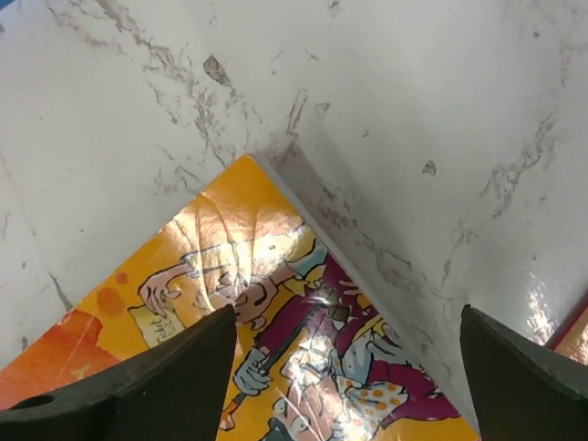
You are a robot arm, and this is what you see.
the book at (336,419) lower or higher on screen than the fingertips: lower
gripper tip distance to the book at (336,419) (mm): 39
